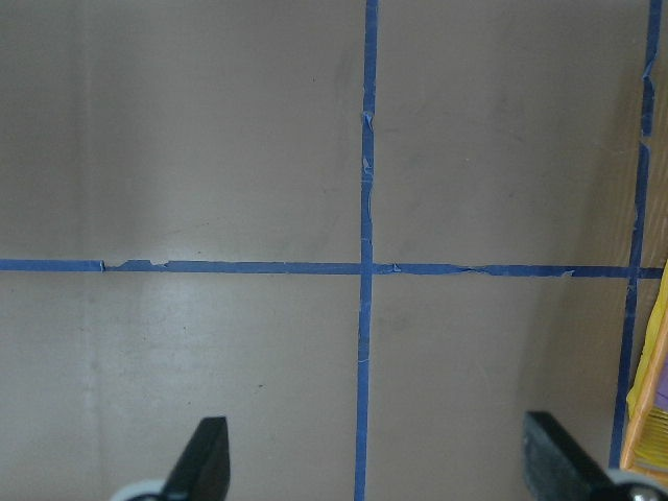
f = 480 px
Input: Range to the spot at pixel (19, 54)? Answer in millimetres.
Output: Depth: 401 millimeters.
Input: Say the depth of the spot at pixel (141, 46). Answer in millimetres.
Output: I'd estimate 400 millimeters.
Input: Camera distance of the spot at pixel (394, 337)? Answer in millimetres.
Output: Roughly 432 millimeters.
Input: Depth of the spot at pixel (81, 160) from the viewer? Answer in millimetres.
Output: Close to 412 millimeters.
Input: Is the spot at pixel (292, 361) less than 300 millimeters out from the lens?
Output: Nope
